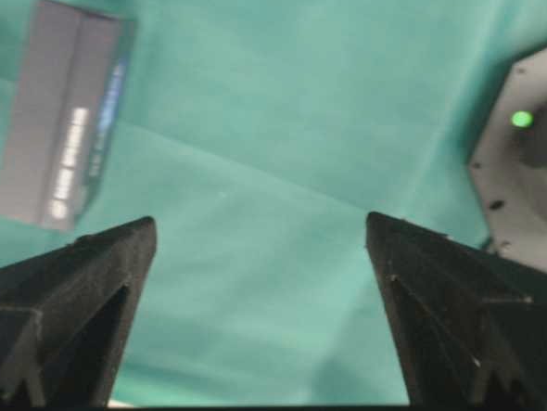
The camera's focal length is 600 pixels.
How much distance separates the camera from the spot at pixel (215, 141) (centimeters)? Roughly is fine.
48 cm
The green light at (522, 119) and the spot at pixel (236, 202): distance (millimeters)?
235 mm
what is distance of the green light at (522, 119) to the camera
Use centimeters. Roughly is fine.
48 cm
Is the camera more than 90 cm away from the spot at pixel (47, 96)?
no
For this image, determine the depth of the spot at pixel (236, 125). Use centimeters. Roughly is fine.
48 cm
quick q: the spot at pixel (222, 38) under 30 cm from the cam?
no
